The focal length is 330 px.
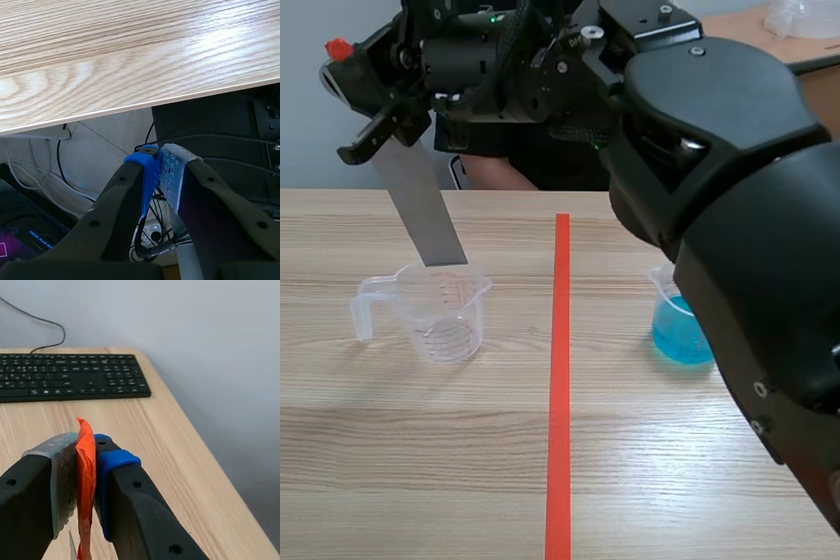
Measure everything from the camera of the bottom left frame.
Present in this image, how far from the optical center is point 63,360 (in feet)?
1.946

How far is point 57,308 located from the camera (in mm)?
718

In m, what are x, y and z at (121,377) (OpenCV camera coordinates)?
(-0.035, -0.078, 0.607)

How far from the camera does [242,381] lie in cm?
67.9

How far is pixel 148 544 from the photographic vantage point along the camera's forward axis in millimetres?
66

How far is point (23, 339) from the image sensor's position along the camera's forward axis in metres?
0.795

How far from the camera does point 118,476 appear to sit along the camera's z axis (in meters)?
0.093

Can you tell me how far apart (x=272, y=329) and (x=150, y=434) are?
0.294 metres

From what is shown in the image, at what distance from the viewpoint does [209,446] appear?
79.7 centimetres

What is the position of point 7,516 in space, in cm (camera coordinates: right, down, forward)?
(-3.2, 2.3, 7.4)

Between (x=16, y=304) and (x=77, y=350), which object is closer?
(x=77, y=350)

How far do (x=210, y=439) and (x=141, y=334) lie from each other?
0.292 meters

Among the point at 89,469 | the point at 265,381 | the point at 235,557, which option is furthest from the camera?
the point at 265,381

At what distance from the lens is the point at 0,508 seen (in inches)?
2.84

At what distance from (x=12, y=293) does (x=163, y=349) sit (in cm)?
37.0

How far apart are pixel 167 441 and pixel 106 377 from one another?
16.6cm

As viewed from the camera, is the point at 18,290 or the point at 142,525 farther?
the point at 18,290

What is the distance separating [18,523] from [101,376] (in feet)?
1.718

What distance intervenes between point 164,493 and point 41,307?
51.8 cm

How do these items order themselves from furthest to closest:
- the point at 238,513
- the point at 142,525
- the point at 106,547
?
the point at 238,513 → the point at 106,547 → the point at 142,525

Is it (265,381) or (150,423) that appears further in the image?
(265,381)

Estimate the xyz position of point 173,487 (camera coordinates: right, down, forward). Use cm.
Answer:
(4.7, 9.7, 46.9)

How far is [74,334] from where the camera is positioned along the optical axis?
743 mm
